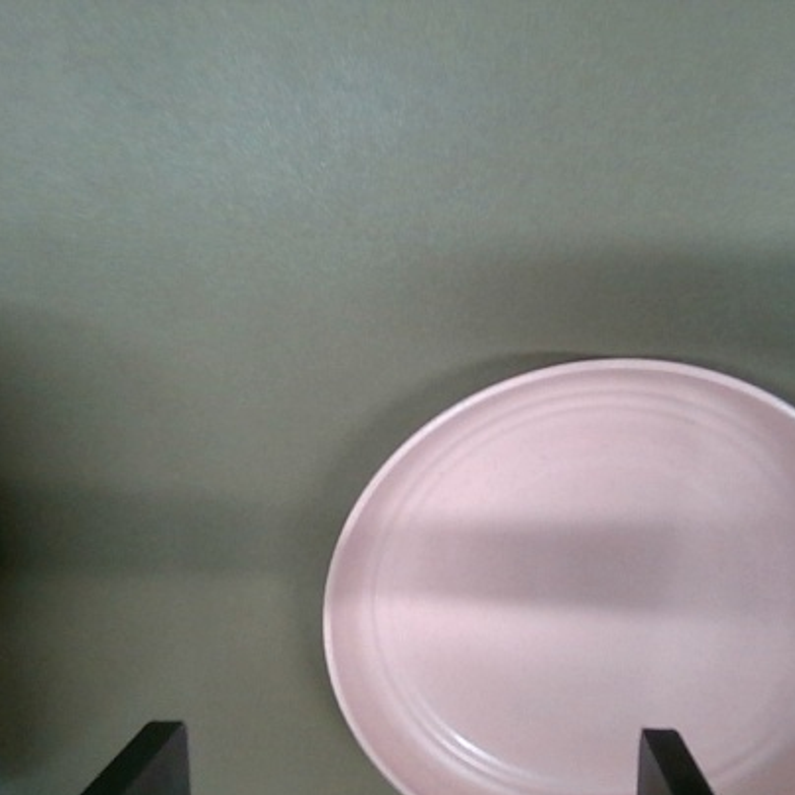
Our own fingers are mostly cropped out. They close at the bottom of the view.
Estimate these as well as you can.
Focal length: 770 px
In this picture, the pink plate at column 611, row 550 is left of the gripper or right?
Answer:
Right.
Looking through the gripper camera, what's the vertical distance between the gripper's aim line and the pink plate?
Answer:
27 millimeters up.
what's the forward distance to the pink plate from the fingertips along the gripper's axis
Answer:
About 116 millimeters.
